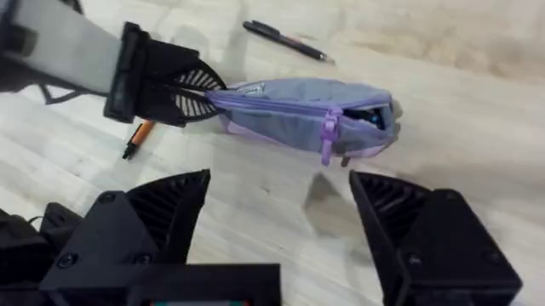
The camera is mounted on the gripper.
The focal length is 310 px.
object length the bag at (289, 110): 213 millimetres
